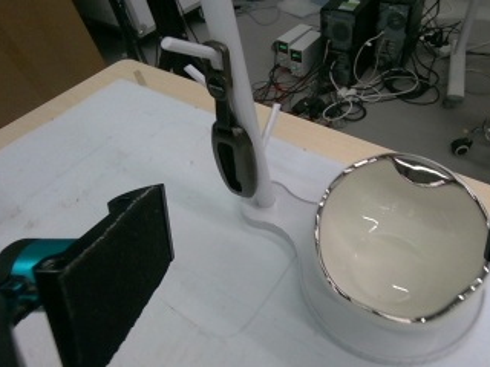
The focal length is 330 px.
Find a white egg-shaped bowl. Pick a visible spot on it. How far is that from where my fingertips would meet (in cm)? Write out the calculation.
Where the fingertips would meet: at (318, 202), depth ~ 11.2 cm
White egg-shaped bowl: at (394, 279), depth ~ 29.6 cm
Ahead = object depth - fingertip depth = 29.6 - 11.2 = 18.4 cm
Right of the fingertips ~ 8.2 cm
Down from the fingertips ~ 7.9 cm
Total distance = sqrt(ahead**2 + right**2 + down**2) = sqrt(18.4**2 + 8.2**2 + 7.9**2) = 21.6 cm
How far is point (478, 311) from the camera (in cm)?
27.8
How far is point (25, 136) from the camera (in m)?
0.504
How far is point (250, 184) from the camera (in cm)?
30.9
